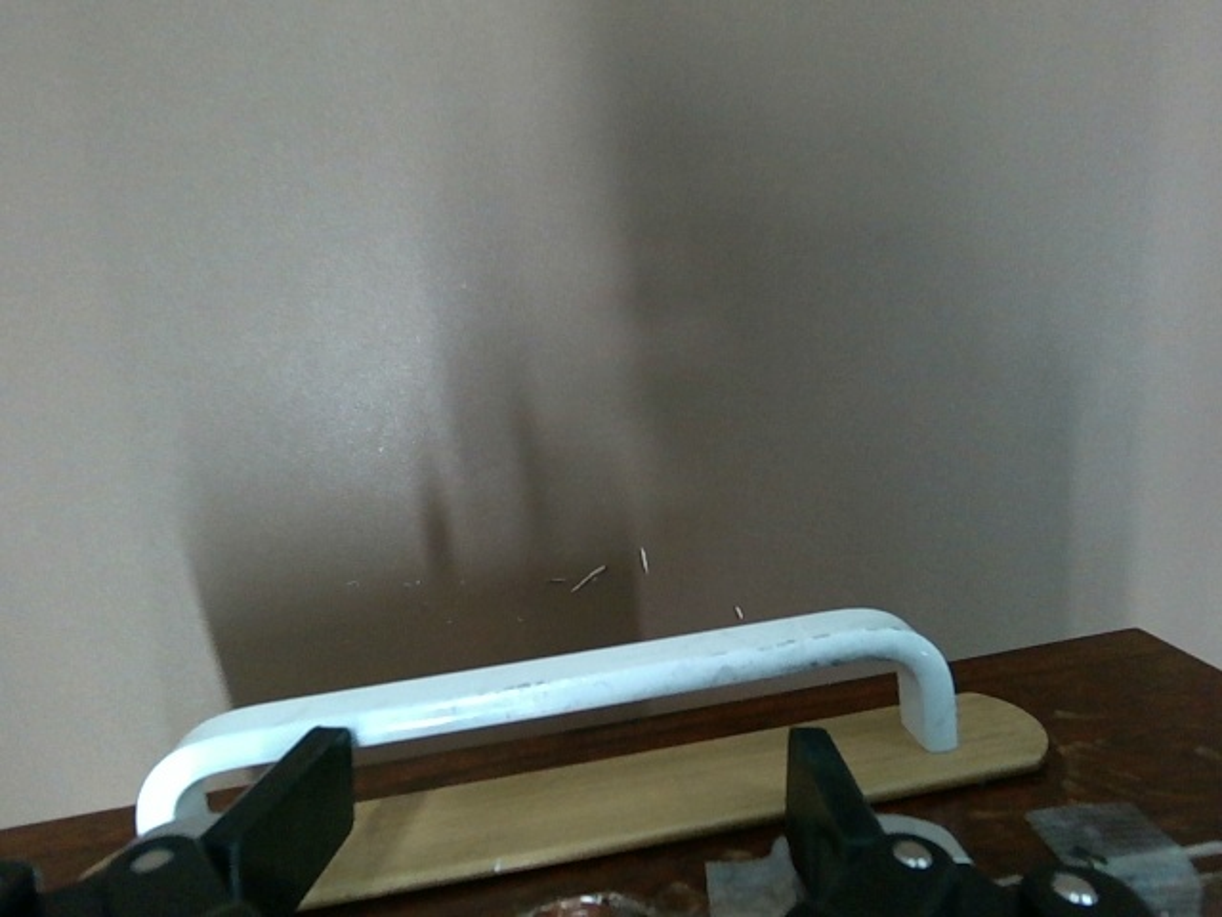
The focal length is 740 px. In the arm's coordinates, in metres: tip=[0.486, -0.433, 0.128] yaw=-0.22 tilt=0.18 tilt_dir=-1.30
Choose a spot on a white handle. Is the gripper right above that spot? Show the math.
White handle: at (592, 679)
Where the gripper would land: (560, 541)
Offset right in the image ≈ 0.005 m
Offset up in the image ≈ 0.022 m (as if seen from straight overhead; perspective puts the point's pixel below the landing spot)
Image right, in the arm's axes = (cos(yaw), sin(yaw)) = (cos(-0.22), sin(-0.22)) = (0.976, -0.218)
Image up, in the arm's axes = (-sin(yaw), cos(yaw)) = (0.218, 0.976)
Move = offset right · image right + offset up · image up = 0.005 · (0.976, -0.218) + 0.022 · (0.218, 0.976) = (0.010, 0.020) m
Goal = tip + move = (0.486, -0.433) + (0.010, 0.020) = (0.496, -0.413) m
Length of the move = √(0.010² + 0.020²) = 0.022 m
Lined up (within 0.02 m)? 0.022 ≥ 0.02, so no
